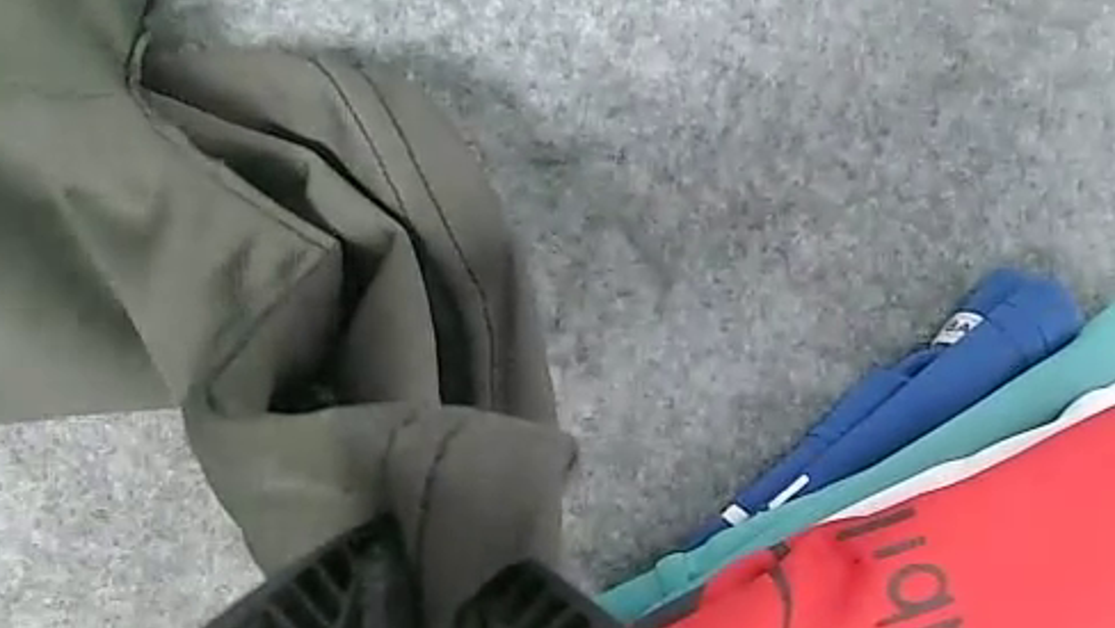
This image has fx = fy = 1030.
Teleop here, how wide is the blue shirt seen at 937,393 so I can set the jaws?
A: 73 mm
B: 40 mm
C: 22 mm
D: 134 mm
C

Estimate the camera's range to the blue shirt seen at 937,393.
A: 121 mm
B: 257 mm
B

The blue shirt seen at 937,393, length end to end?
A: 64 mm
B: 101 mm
B

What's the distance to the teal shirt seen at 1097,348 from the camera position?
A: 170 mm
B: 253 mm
B

